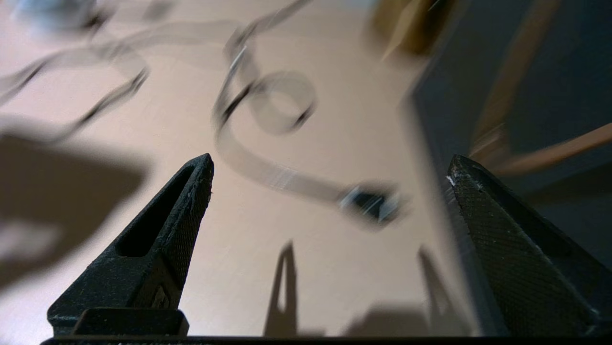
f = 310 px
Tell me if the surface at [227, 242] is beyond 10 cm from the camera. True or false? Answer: true
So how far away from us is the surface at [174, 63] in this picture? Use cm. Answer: 36.3
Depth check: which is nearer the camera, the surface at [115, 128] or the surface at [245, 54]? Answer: surface at [115, 128]
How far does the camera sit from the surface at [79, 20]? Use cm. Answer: 34.6
